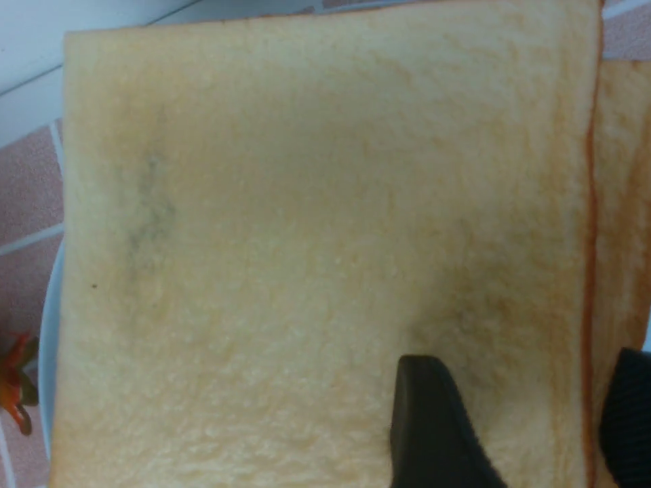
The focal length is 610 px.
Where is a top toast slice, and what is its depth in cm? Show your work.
Position in the image: (293, 236)
Edge pixels: (66, 244), (594, 243)
Size in pixels = √((594 − 66)² + (244 − 243)²) = 528 px
Physical size ≈ 10.8 cm
Distance = focal length × physical size ÷ size in pixels = 610 × 10.8 ÷ 528 = 12.5 cm
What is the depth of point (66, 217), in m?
0.138
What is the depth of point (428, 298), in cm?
11.9
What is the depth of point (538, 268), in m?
0.112
